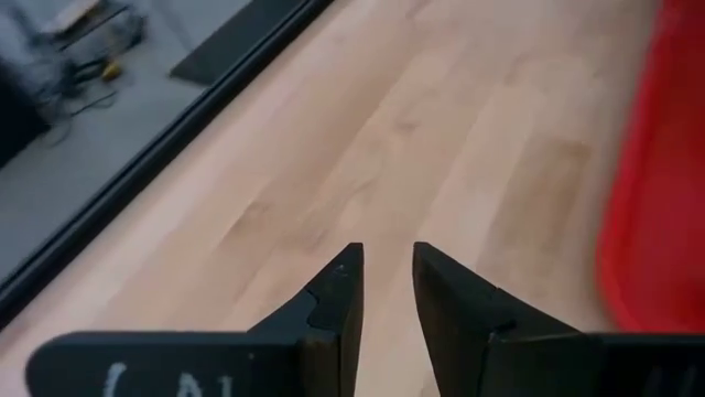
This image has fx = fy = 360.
How far to go forward till I'm level with the tray near (661, 199)? The tray near (661, 199): 5.7 in.
Sideways move to line up with the tray near (661, 199), please. Just about 8.2 in to the right.
